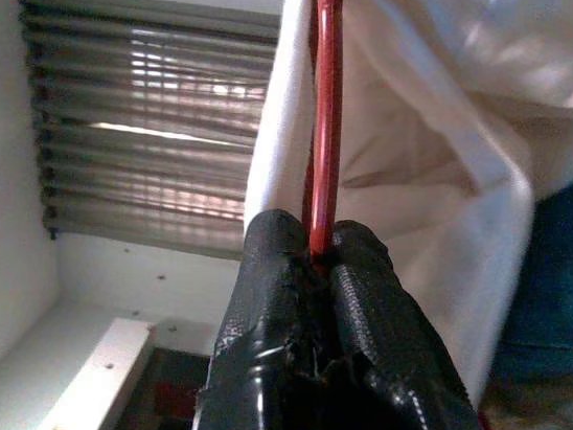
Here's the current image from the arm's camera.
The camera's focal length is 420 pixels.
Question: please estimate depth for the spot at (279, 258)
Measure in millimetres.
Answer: ~73 millimetres

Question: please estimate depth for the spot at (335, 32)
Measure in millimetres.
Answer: ~81 millimetres

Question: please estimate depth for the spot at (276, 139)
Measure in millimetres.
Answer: ~100 millimetres

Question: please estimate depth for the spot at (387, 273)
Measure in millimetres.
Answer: ~74 millimetres

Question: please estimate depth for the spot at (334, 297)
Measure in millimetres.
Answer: ~71 millimetres

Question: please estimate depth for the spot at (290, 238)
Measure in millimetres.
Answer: ~81 millimetres

